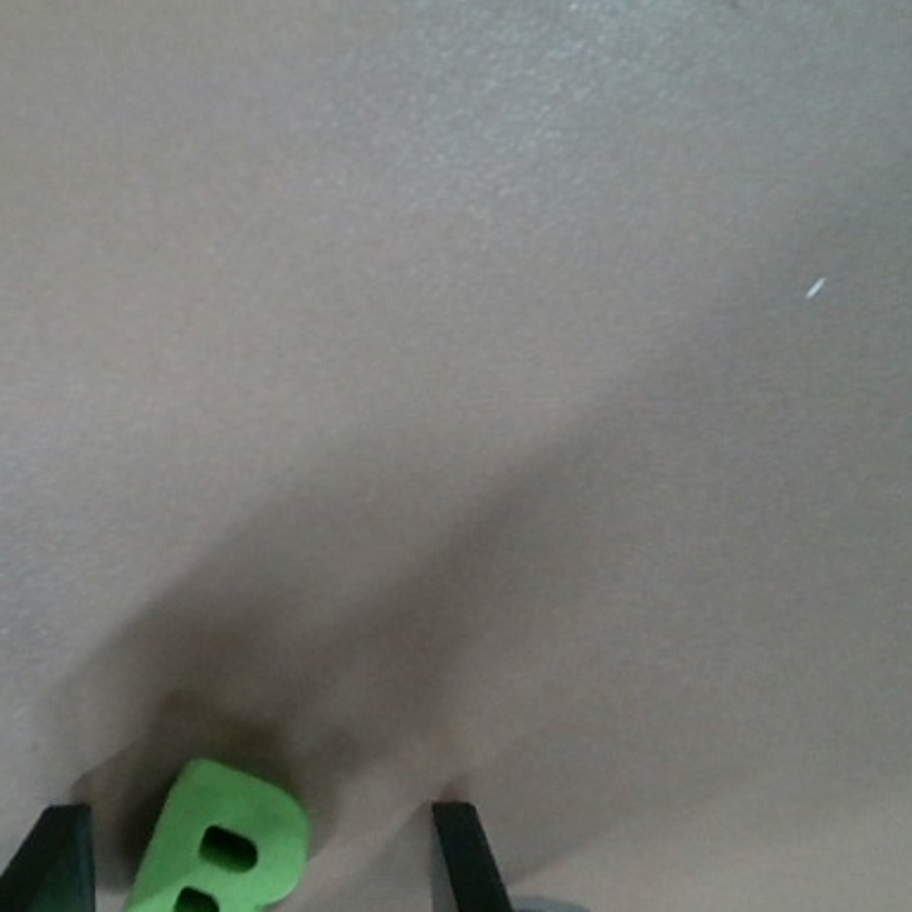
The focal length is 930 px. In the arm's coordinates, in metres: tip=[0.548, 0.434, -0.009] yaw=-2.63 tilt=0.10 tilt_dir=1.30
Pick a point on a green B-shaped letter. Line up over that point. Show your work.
Green B-shaped letter: pixel (227, 856)
Going straight down, the gripper lands at: (259, 844)
Gap right in the image ≈ -0.004 m
Gap up in the image ≈ 0.005 m
Image right, in the arm's axes = (cos(yaw), sin(yaw)) = (cos(-2.63), sin(-2.63)) = (-0.872, -0.490)
Image up, in the arm's axes = (-sin(yaw), cos(yaw)) = (0.490, -0.872)
Move = gap right × image right + gap up × image up = -0.004 × (-0.872, -0.490) + 0.005 × (0.490, -0.872) = (0.006, -0.002) m
Target = tip + move = (0.548, 0.434) + (0.006, -0.002) = (0.554, 0.432) m
Distance to move = √(0.006² + (-0.002)²) = 0.006 m
Already lined up (within 0.02 m)? 0.006 < 0.02, so yes
